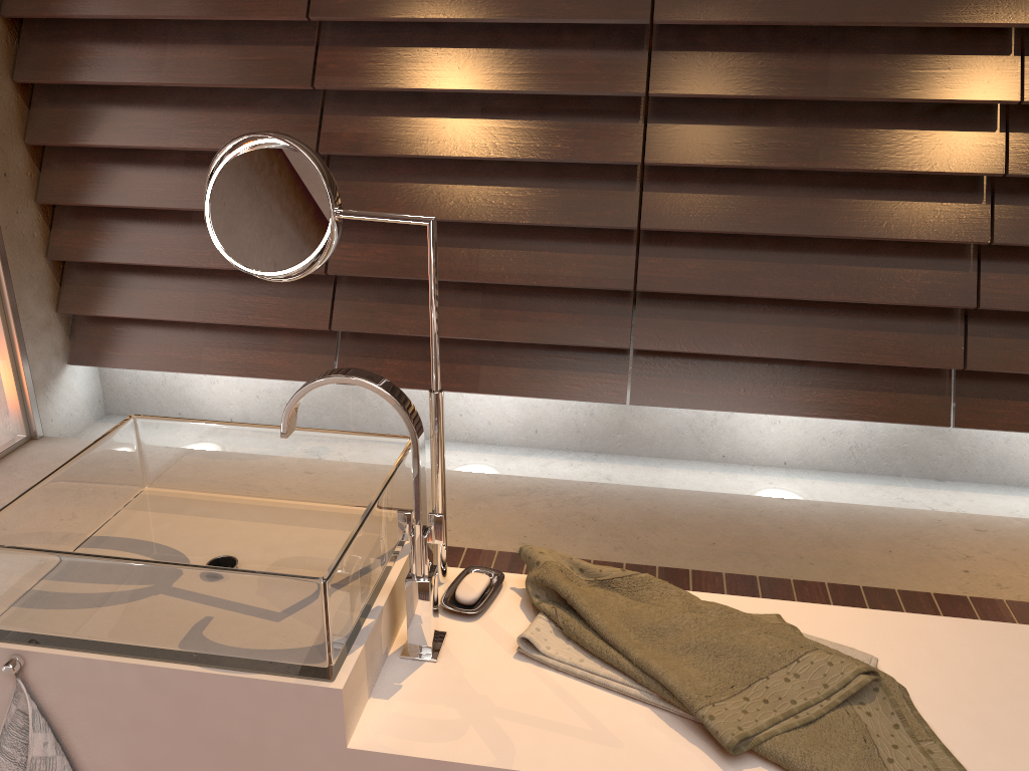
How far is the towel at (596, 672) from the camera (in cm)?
107.2
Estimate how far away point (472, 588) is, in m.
1.183
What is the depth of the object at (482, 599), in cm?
119.4
